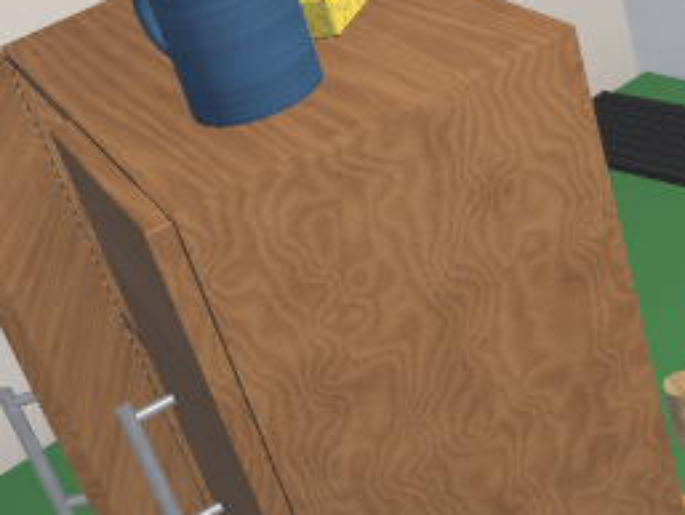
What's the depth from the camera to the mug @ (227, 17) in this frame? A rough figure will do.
69 centimetres.
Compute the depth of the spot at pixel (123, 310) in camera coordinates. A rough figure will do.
Its depth is about 106 centimetres.
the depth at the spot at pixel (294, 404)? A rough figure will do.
Depth: 70 centimetres.
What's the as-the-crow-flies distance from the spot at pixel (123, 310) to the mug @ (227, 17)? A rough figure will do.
They're about 42 centimetres apart.
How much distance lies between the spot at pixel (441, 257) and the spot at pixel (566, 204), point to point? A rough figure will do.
Just about 8 centimetres.
